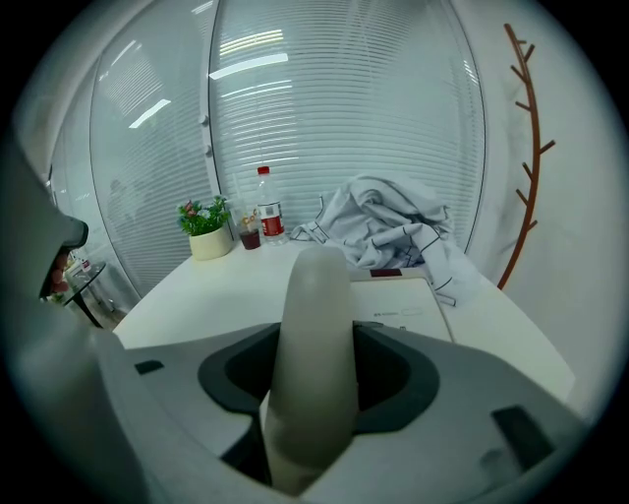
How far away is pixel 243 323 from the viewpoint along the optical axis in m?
0.197

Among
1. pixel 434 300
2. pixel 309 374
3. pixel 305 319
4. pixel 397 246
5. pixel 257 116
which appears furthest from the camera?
pixel 257 116

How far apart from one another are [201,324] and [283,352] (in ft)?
0.675

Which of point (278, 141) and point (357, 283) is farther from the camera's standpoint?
point (278, 141)

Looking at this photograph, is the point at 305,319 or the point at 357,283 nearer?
the point at 305,319

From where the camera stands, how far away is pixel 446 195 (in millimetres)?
460

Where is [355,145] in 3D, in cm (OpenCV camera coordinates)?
(12.7, -32.5, 39.8)

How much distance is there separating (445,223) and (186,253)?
3.254 feet

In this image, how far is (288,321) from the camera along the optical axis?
3.68 inches

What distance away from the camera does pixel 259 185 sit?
1.229 ft

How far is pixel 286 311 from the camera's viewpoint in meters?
0.099

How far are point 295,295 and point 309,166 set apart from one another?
1.433 ft

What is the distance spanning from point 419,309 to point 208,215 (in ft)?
1.626

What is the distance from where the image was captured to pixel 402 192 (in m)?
0.303

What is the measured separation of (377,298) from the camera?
5.67 inches

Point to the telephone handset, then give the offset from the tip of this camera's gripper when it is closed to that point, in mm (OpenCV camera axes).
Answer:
(315, 285), offset (8, -26, -1)

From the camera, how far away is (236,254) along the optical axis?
0.409 m

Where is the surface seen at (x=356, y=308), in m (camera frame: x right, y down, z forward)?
(0.042, 0.060, 0.140)
